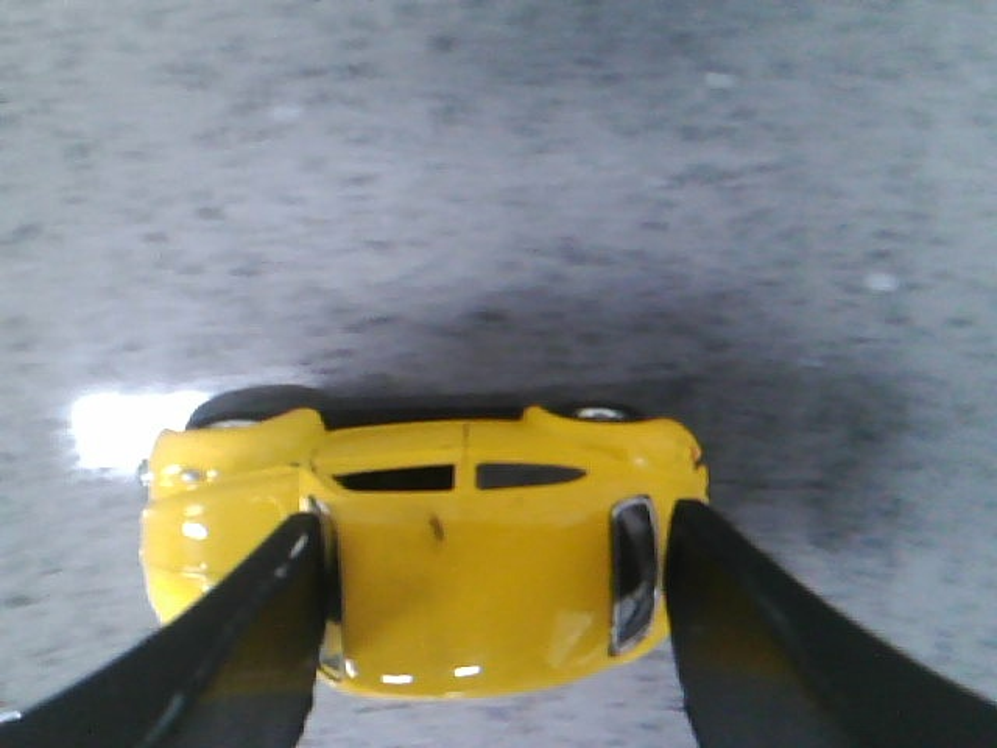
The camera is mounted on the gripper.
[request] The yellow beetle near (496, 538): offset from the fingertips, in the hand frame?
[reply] left: 0.2 centimeters; up: 0.7 centimeters; back: 0.4 centimeters
